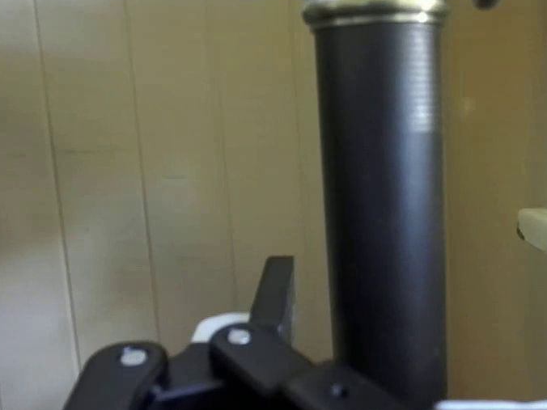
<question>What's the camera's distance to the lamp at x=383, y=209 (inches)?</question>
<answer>It's 5.7 inches away.</answer>
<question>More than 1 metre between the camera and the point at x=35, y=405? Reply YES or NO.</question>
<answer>NO</answer>
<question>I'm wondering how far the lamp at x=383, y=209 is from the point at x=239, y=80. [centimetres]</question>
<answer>About 46.3 centimetres.</answer>
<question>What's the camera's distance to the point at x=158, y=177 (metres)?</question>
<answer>0.604 metres, roughly.</answer>
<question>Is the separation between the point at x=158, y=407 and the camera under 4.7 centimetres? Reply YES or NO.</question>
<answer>NO</answer>
